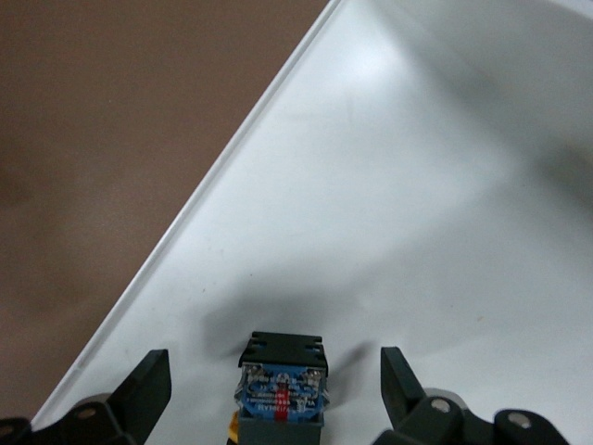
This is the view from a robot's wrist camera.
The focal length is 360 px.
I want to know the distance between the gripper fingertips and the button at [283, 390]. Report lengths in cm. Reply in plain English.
The button at [283, 390] is located 1.7 cm from the end effector's fingertips.
